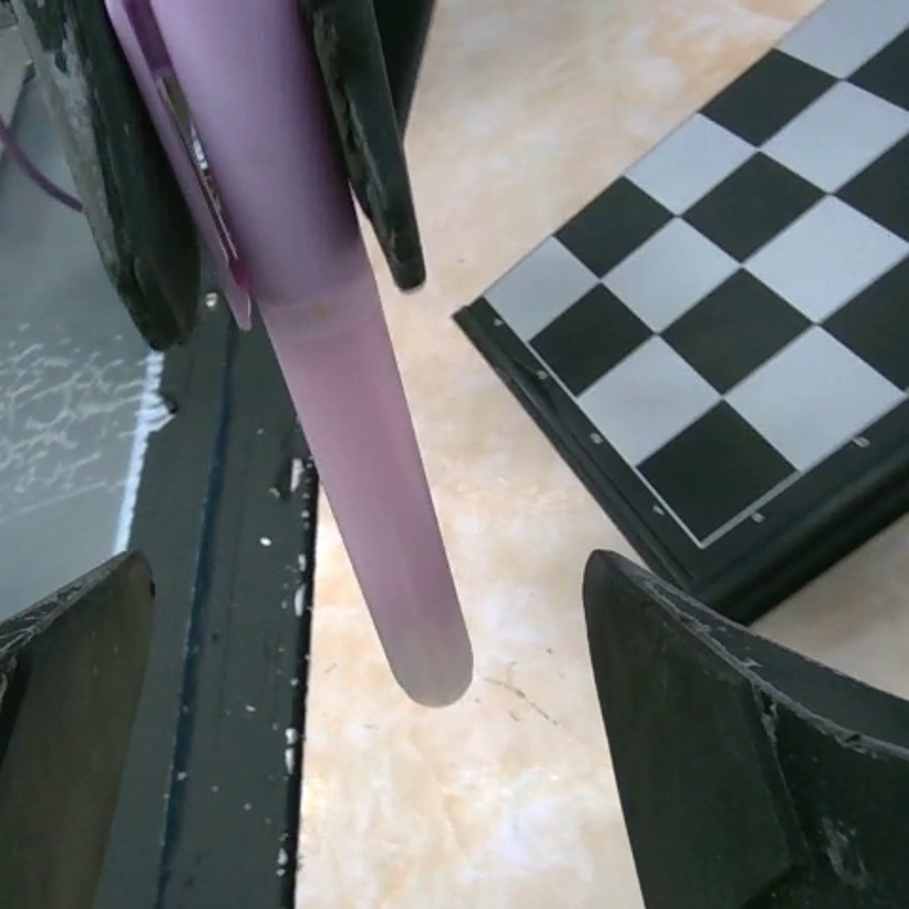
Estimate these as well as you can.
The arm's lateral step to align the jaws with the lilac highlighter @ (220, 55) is 1.2cm to the left.
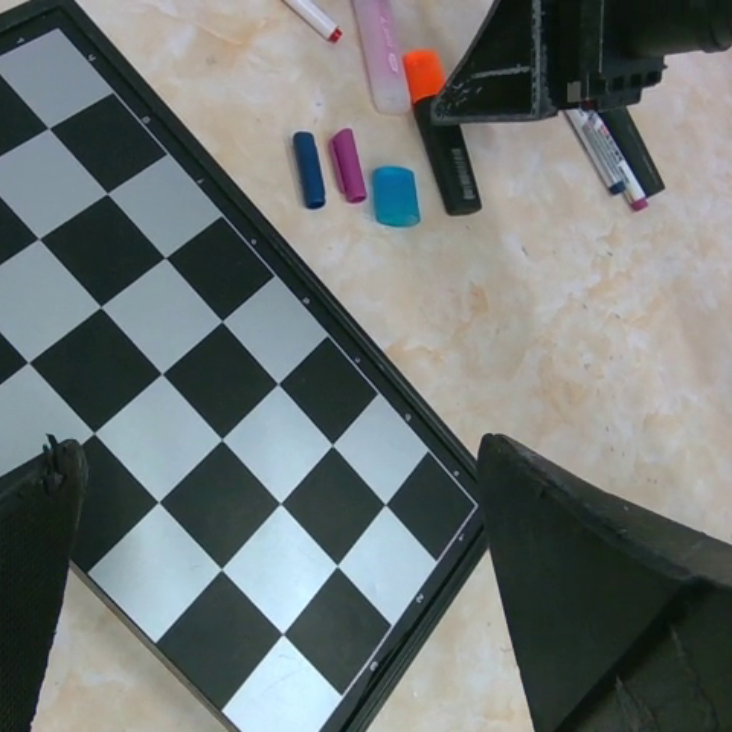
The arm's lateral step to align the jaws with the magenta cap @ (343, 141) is 3.2cm to the right.
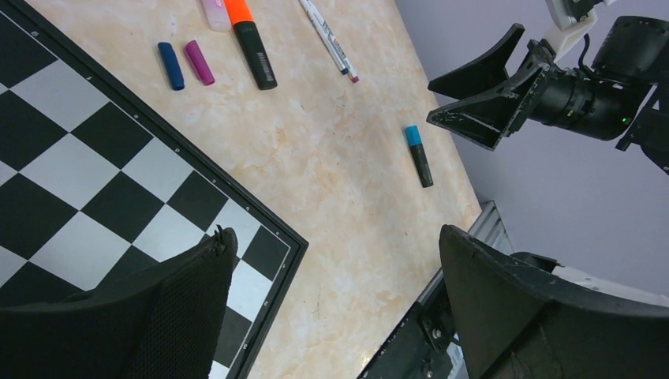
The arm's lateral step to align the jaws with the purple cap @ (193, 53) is 13.9cm to the left.
